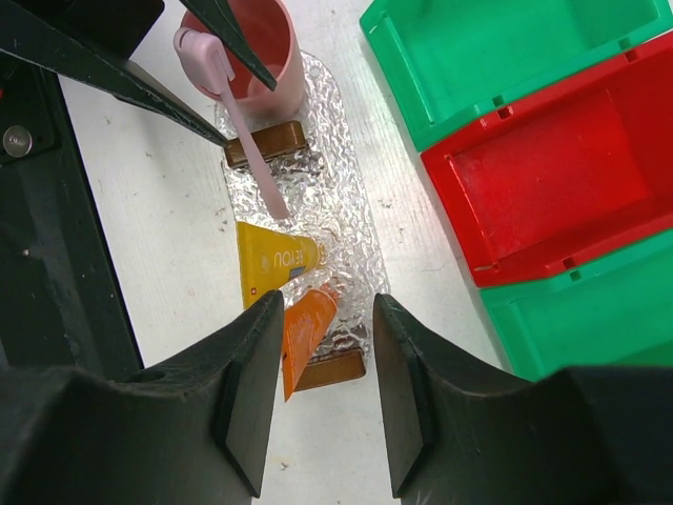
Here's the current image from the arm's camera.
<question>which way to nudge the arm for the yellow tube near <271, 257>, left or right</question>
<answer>left</answer>
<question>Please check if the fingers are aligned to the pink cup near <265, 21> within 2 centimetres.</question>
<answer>no</answer>
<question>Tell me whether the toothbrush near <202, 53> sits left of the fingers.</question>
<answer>yes</answer>
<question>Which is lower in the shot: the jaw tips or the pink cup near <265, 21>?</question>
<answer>the jaw tips</answer>
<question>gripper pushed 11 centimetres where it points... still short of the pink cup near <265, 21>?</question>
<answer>yes</answer>
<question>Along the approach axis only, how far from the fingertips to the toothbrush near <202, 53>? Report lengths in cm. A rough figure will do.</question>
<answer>12 centimetres</answer>
